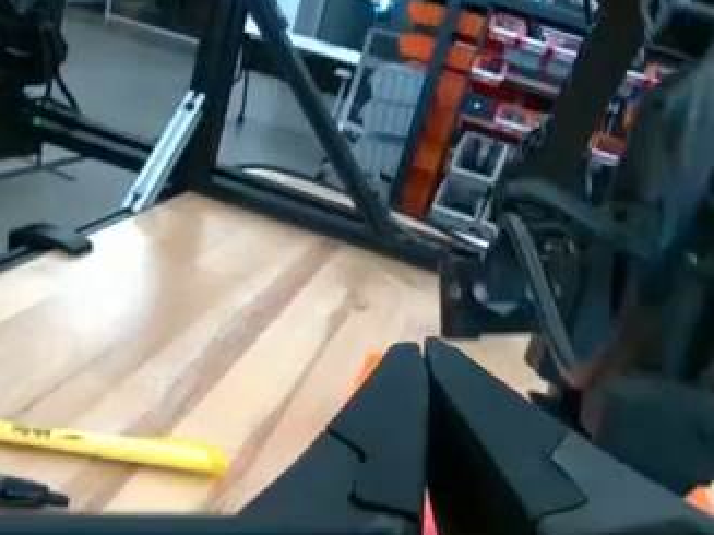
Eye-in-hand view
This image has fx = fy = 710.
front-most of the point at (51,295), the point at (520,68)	point at (51,295)
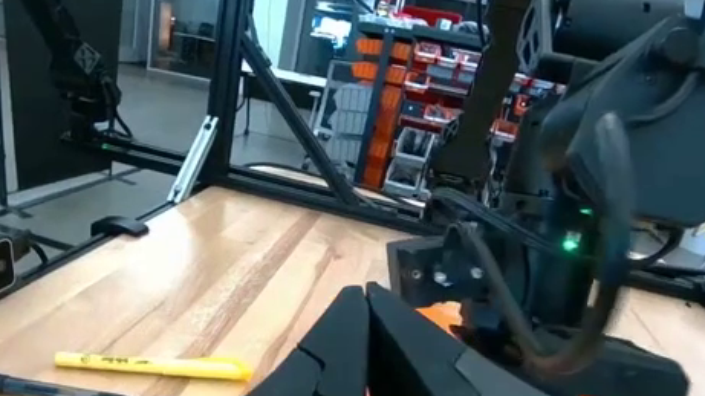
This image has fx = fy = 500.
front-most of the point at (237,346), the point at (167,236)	point at (237,346)
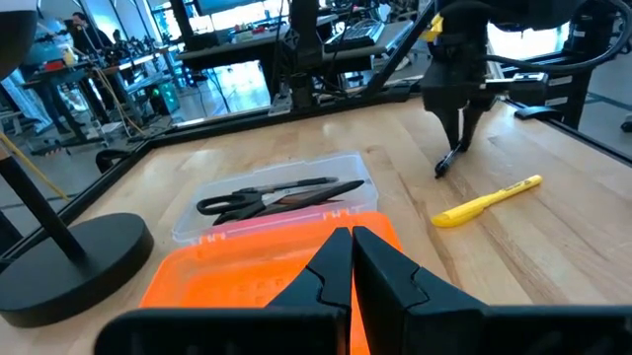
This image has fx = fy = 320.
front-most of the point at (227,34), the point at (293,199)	point at (293,199)
